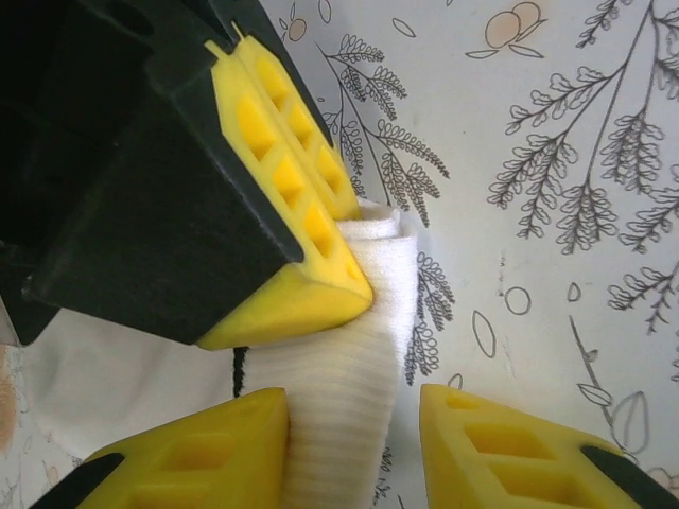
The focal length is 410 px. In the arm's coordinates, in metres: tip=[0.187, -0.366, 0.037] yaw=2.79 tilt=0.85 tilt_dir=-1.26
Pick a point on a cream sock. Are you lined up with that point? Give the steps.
Cream sock: pixel (340, 392)
Going straight down, the gripper lands at: (352, 405)
Gap right in the picture ≈ -0.002 m
Gap up in the picture ≈ 0.002 m
Picture right, in the arm's axes = (cos(yaw), sin(yaw)) = (cos(2.79), sin(2.79)) = (-0.939, 0.344)
Picture up, in the arm's axes = (-sin(yaw), cos(yaw)) = (-0.344, -0.939)
Move = gap right · picture right + gap up · picture up = -0.002 · (-0.939, 0.344) + 0.002 · (-0.344, -0.939) = (0.001, -0.003) m
New position = tip + move = (0.187, -0.366) + (0.001, -0.003) = (0.188, -0.369) m
Distance to move = √(0.001² + (-0.003)²) = 0.003 m
Lined up (within 0.02 m)? 0.003 < 0.02, so yes
